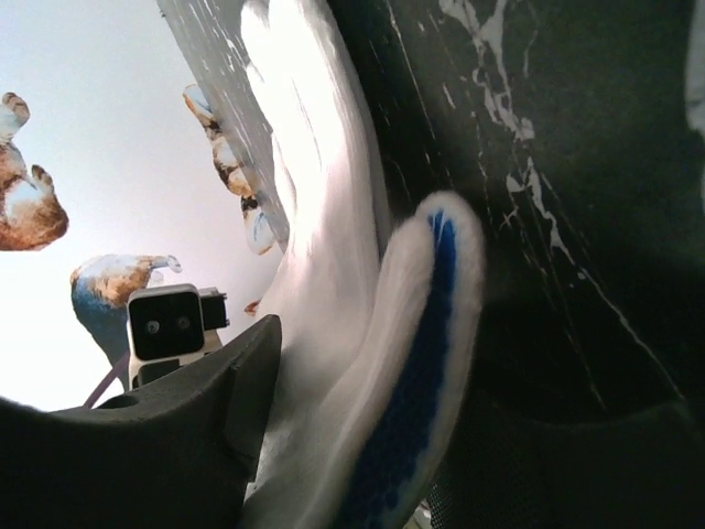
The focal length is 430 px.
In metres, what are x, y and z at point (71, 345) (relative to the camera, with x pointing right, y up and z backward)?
(-0.441, -0.119, -0.668)

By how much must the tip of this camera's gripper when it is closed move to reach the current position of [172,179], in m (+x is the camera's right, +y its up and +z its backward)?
(-0.290, 0.165, -0.545)

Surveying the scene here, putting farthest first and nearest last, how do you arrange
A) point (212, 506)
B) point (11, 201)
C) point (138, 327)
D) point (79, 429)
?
1. point (11, 201)
2. point (138, 327)
3. point (212, 506)
4. point (79, 429)

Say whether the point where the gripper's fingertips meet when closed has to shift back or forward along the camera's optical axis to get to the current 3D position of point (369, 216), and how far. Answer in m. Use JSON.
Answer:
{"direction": "back", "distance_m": 0.040}

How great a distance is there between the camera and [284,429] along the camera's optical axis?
115mm

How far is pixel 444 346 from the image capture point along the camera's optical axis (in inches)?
3.18

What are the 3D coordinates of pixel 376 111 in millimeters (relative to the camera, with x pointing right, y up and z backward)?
(6, 39, -107)

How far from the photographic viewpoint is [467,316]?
0.08m

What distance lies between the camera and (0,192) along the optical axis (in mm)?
636

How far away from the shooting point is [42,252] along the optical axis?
0.65 m

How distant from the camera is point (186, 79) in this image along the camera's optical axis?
69.6 centimetres

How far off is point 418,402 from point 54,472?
5.8 centimetres

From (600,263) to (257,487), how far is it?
3.55 inches

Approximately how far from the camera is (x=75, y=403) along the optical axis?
672 mm

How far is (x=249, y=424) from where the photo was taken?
10.0 cm

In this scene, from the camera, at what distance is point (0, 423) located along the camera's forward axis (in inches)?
1.36

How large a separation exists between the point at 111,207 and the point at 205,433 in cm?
71.1

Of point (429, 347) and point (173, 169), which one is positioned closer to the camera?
point (429, 347)

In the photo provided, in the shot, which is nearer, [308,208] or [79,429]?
[79,429]

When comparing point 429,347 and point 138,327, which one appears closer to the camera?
point 429,347

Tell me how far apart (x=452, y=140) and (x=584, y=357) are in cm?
4.6

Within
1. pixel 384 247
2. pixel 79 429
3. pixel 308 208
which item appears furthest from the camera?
pixel 308 208

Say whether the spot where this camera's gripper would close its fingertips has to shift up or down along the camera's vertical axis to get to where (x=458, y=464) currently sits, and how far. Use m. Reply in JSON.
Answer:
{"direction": "down", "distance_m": 0.018}

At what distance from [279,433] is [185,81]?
721 millimetres

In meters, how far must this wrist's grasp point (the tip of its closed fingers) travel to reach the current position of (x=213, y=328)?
0.16

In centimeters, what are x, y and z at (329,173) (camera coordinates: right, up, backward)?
(-0.6, 2.6, -11.7)

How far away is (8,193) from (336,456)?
77.0 cm
